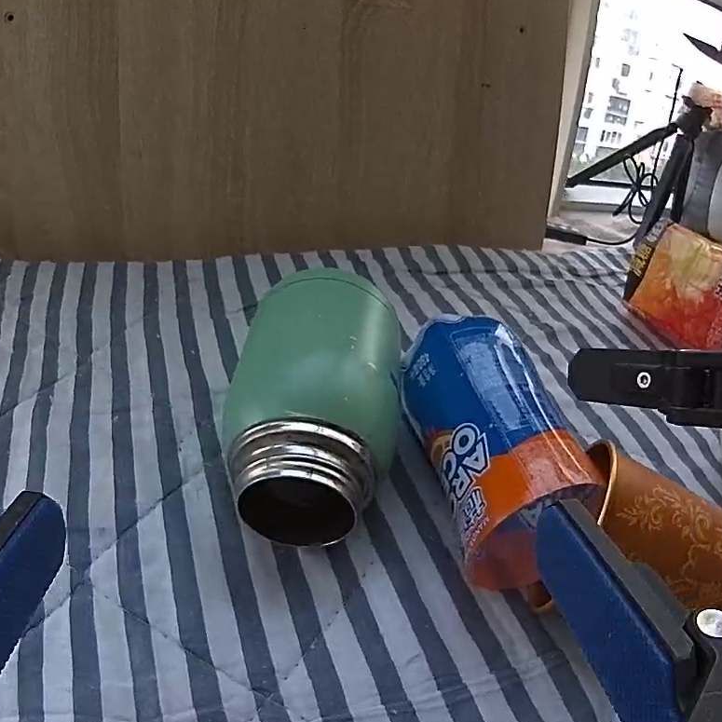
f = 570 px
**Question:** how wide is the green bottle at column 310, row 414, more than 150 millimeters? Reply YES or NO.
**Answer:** NO.

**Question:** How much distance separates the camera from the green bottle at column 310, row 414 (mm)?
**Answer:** 207 millimeters or so.

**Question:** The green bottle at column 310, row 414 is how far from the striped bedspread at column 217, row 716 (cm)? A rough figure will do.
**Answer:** Estimated: 11 centimeters.

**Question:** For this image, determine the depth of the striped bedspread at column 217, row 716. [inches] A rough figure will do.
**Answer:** Around 6 inches.

